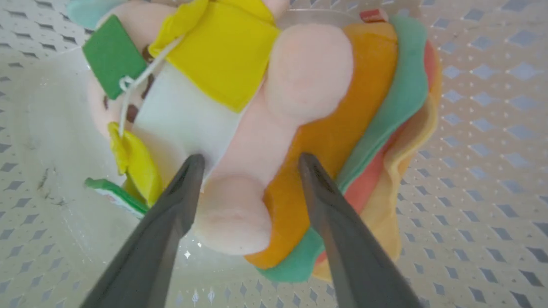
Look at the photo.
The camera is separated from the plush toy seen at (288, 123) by 0.10 meters.
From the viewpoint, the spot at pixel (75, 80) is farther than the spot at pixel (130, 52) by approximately 0.05 meters.
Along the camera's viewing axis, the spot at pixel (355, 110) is 0.10 meters out.
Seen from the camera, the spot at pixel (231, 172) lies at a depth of 0.10 meters.
